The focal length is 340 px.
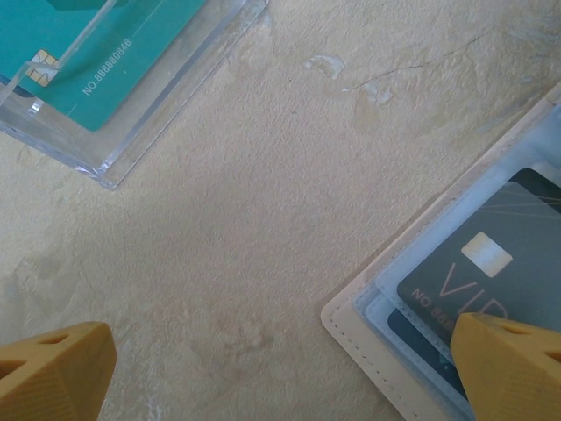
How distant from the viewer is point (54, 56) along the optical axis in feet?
0.41

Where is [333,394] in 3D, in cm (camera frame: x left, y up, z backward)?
(-1.8, -6.0, -11.0)

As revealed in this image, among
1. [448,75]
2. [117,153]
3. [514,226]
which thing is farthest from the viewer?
[117,153]

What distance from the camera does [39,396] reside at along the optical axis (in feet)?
0.22

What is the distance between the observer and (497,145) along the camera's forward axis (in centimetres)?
11.1

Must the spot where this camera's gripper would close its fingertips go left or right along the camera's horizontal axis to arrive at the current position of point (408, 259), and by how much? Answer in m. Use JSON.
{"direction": "right", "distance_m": 0.042}

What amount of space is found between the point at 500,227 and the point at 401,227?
2.8cm

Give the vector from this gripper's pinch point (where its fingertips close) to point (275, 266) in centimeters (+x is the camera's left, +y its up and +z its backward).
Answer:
(0.1, 1.4, -2.8)

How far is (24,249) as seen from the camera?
0.495 ft

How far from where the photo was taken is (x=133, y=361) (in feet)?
0.42

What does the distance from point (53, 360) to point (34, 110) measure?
0.340 feet

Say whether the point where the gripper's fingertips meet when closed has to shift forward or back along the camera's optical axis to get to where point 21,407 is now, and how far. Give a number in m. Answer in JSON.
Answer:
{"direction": "back", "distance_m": 0.031}

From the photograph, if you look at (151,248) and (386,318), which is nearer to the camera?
(386,318)

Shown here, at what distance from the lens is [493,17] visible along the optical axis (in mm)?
119

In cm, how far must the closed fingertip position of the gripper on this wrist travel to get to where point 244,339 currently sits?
3.1

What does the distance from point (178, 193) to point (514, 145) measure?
120 mm

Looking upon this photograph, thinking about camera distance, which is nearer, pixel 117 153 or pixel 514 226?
pixel 514 226

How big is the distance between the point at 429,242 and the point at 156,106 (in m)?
0.12

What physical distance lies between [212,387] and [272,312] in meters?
0.03

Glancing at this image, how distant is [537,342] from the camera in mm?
73

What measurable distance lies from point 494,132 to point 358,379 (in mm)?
92

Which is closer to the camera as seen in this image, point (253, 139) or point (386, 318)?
point (386, 318)

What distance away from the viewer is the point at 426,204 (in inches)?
4.46

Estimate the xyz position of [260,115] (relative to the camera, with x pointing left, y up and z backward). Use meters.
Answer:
(0.006, 0.036, -0.134)

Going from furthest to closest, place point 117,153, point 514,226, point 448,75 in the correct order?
point 117,153
point 448,75
point 514,226

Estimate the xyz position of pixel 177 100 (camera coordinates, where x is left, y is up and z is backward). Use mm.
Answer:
(42, 46, -145)

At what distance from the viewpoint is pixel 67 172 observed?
0.501 feet
